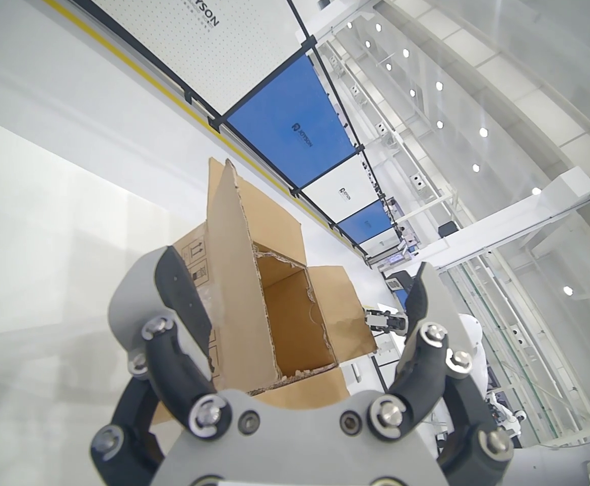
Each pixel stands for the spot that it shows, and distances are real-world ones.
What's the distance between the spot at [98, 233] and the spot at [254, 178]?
~2.34 meters.
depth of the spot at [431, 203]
~6.00 meters.
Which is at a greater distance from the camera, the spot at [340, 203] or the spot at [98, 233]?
The spot at [340, 203].
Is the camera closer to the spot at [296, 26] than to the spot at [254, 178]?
Yes.
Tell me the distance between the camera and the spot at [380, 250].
~5.51 meters.
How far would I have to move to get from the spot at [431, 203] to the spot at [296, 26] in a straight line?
~5.42 meters.
